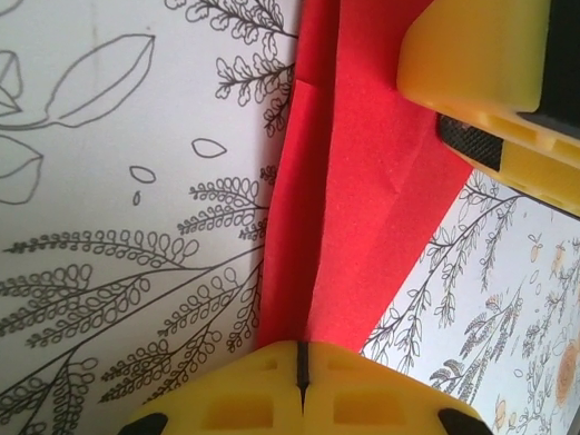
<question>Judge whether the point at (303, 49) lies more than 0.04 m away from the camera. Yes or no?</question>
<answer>Yes.</answer>
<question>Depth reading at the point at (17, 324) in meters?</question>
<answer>0.061 m from the camera.</answer>
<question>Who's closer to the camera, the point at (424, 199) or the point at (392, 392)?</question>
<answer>It's the point at (392, 392).</answer>
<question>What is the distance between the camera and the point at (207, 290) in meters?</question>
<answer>Approximately 0.082 m.</answer>
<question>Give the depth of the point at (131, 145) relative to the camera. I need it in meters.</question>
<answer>That's 0.069 m.</answer>
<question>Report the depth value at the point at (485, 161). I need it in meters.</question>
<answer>Its depth is about 0.126 m.</answer>
